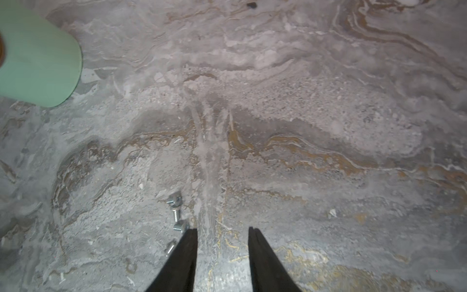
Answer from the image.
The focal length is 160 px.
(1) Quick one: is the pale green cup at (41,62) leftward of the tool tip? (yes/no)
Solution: yes
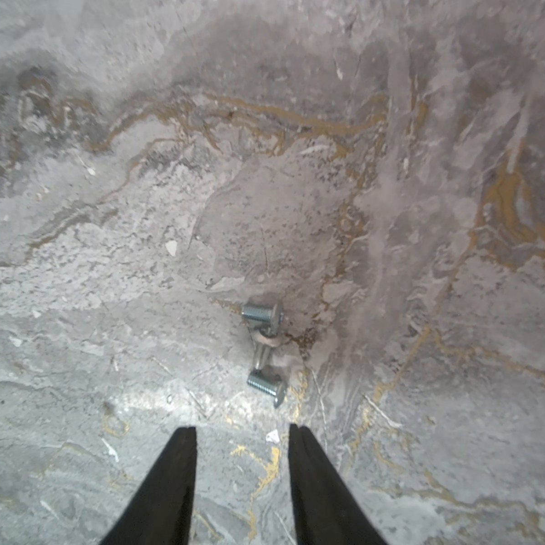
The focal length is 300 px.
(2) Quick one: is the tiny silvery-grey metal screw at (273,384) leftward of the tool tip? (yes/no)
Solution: no
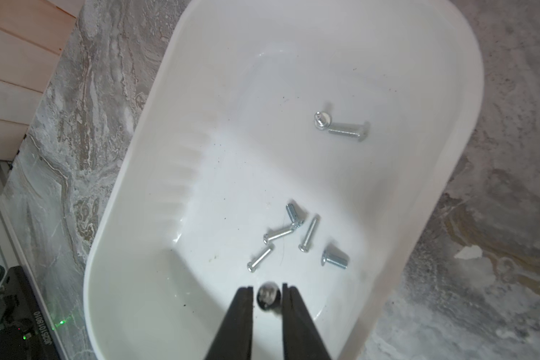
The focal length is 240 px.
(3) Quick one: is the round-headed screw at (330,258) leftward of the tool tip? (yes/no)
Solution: no
